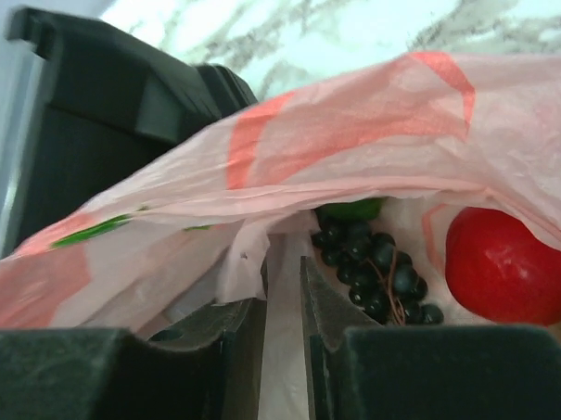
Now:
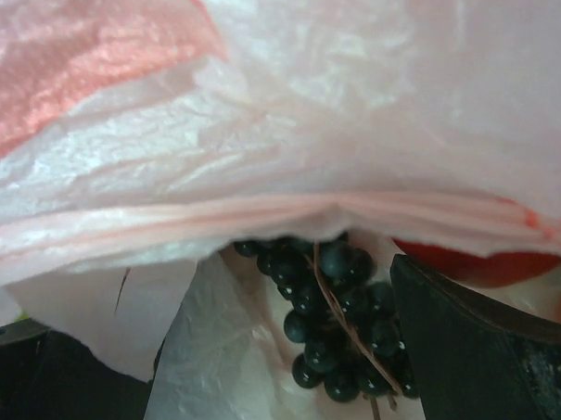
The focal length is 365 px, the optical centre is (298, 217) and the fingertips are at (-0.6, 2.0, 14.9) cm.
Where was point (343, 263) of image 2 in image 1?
[410, 283]
